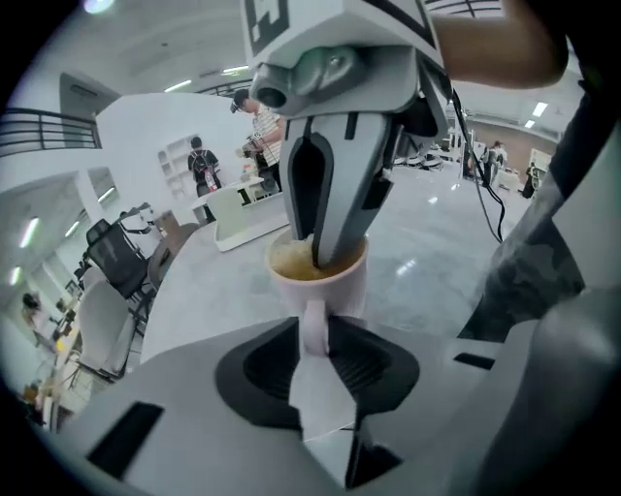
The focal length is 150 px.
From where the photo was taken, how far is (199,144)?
1.999 meters

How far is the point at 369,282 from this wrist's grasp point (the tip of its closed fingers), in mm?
98

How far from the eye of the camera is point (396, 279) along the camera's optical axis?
17.5 centimetres

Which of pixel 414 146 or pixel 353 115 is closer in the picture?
pixel 353 115

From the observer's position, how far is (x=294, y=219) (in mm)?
125

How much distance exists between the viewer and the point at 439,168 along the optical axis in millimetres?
2065

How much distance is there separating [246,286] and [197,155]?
3.193 meters

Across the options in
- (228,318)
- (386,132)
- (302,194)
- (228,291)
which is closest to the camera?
(386,132)

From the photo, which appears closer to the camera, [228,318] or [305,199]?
[305,199]

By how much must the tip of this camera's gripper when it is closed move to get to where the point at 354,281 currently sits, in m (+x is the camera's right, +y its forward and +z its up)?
(0.020, -0.016, 0.030)

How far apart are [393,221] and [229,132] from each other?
3457 mm

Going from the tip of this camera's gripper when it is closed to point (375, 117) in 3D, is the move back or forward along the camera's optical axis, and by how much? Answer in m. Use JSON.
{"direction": "back", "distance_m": 0.047}

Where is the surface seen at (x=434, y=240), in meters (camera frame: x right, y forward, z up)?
(0.217, 0.217, 0.010)

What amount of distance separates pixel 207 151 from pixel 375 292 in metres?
3.329

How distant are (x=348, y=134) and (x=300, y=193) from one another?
6.2 centimetres

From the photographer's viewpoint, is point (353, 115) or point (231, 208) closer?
point (353, 115)

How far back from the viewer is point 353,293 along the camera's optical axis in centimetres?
10.0

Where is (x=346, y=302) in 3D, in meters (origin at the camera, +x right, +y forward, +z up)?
(0.025, 0.101, -0.041)

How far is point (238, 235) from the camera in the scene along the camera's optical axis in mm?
303

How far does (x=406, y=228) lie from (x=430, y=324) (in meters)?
0.194

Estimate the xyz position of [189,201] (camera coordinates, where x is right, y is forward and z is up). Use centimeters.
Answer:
(-244.5, 236.8, 89.4)

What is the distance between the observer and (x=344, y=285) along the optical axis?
0.296 ft

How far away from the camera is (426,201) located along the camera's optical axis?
34.5 cm

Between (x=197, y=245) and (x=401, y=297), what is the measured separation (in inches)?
20.00

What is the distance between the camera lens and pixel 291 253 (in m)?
0.125

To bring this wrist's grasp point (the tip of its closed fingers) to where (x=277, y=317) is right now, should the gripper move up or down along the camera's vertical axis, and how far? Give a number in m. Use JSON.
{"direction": "down", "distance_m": 0.031}

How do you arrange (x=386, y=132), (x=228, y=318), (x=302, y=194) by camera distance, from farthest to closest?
(x=228, y=318) → (x=302, y=194) → (x=386, y=132)
